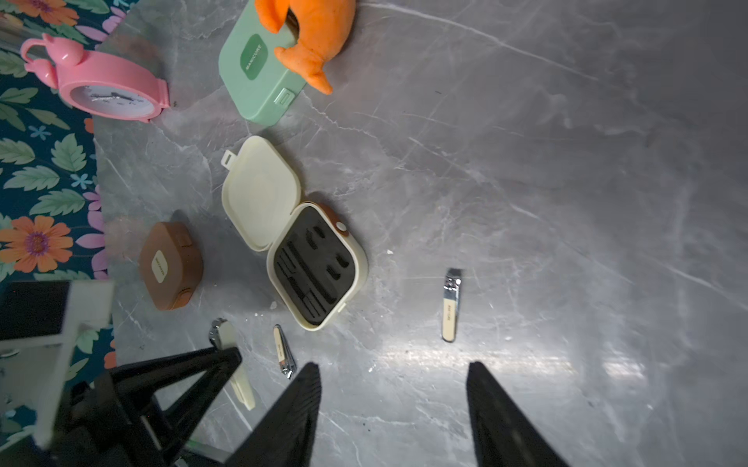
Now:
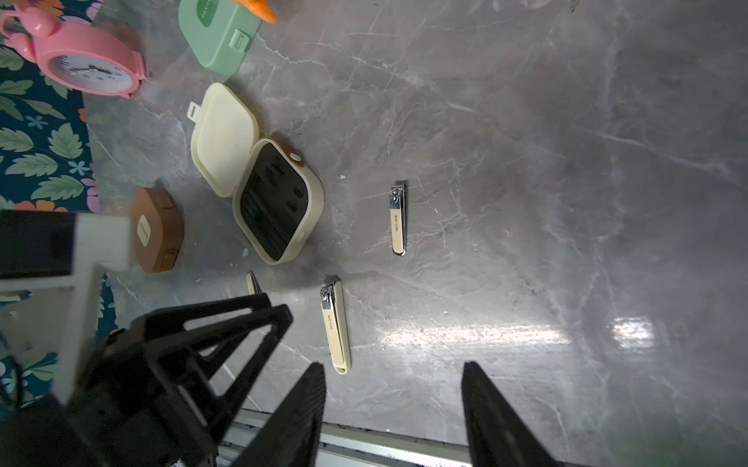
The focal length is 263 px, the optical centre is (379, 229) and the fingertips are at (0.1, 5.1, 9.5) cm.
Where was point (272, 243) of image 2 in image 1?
[307, 306]
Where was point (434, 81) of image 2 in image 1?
[496, 180]
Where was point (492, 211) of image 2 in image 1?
[551, 318]
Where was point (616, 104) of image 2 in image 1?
[687, 242]
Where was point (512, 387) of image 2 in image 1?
out of view
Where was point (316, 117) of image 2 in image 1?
[364, 187]
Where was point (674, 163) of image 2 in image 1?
[742, 310]
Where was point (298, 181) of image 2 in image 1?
[342, 249]
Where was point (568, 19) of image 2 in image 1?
[642, 153]
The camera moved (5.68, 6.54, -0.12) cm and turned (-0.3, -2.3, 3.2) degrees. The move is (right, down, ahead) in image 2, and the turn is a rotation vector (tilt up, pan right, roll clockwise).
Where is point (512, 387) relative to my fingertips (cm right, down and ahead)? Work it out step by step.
Same point in image 1: out of view, so can't triangulate
Depth ≈ 19.1 cm
Right of the camera ≈ 9.6 cm
Down from the camera ≈ 10.7 cm
From the fingertips = (right, down, depth) - fingertips = (9.6, 10.7, 19.1) - (0.1, 5.1, 9.5) = (9.5, 5.6, 9.6) cm
Would the fingertips close on that exact spot? no
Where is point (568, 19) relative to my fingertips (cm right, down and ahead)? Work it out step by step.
Same point in image 1: (642, 153)
Lens distortion: small, but non-square pixels can throw off triangulation
Depth ≈ 16.5 cm
Right of the camera ≈ 11.9 cm
Down from the camera ≈ -12.4 cm
From the fingertips = (right, down, depth) - fingertips = (11.9, -12.4, 16.5) - (0.1, 5.1, 9.5) = (11.8, -17.5, 7.0) cm
Would the fingertips close on that exact spot? no
